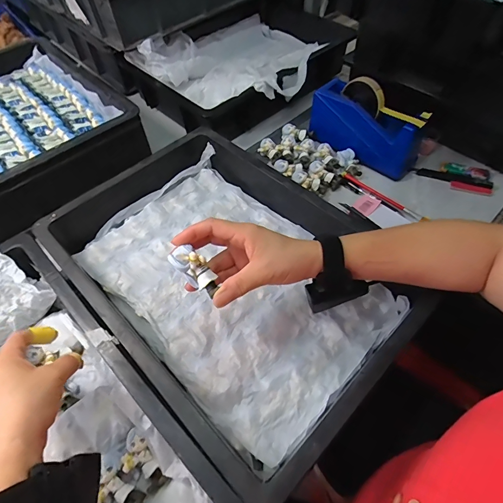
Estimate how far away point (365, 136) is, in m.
0.579
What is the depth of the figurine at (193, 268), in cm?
33.2
